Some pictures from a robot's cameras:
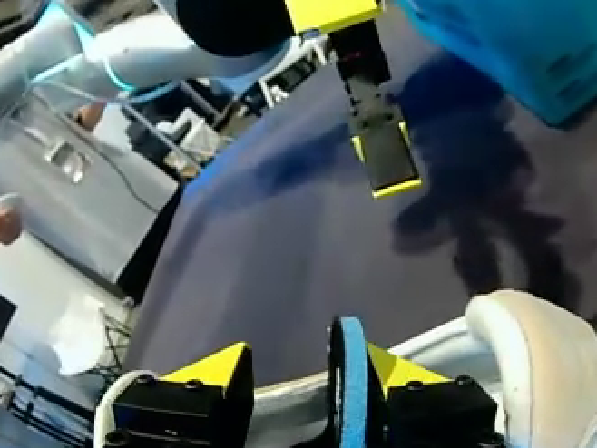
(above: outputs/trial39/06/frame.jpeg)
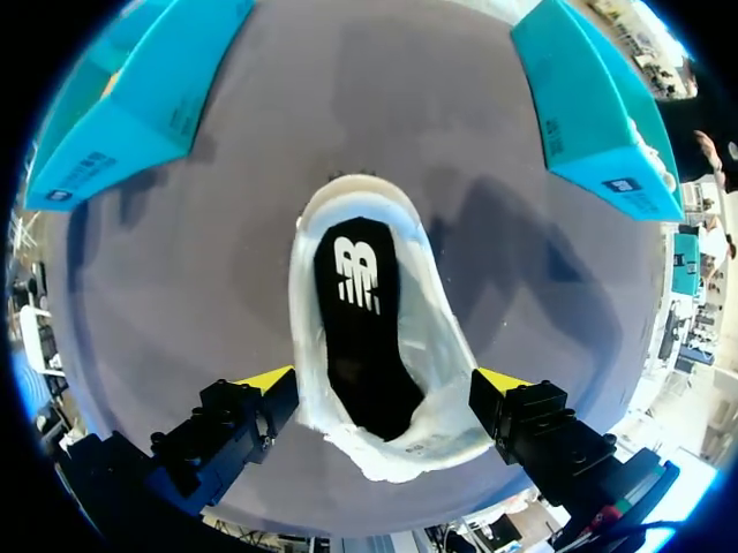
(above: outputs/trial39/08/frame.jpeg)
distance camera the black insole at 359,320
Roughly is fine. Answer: 181 mm
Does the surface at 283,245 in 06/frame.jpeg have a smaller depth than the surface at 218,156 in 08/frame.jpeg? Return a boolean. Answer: False
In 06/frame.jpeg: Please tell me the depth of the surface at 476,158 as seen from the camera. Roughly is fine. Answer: 279 mm
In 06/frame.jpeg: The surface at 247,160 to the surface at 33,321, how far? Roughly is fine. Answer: 2625 mm
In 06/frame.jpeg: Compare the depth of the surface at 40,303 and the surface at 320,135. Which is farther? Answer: The surface at 40,303
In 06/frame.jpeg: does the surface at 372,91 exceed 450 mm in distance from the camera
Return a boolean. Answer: False
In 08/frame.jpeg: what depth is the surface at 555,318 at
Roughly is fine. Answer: 266 mm
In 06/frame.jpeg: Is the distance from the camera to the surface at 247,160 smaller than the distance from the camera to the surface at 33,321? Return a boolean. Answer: True
